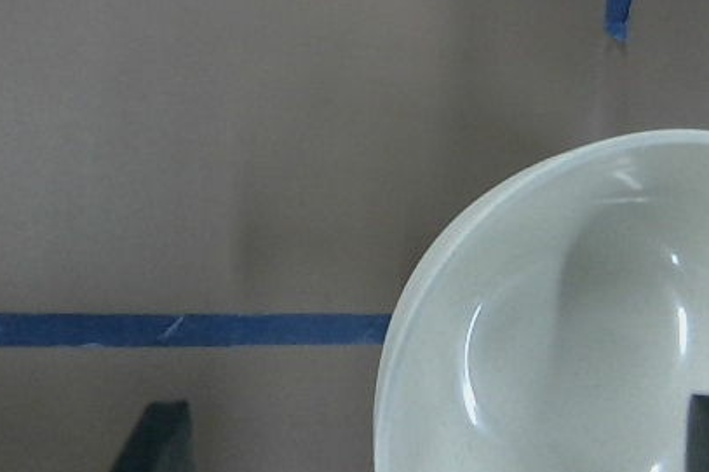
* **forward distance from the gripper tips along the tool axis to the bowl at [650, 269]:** 12 centimeters
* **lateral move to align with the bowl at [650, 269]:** right by 8 centimeters
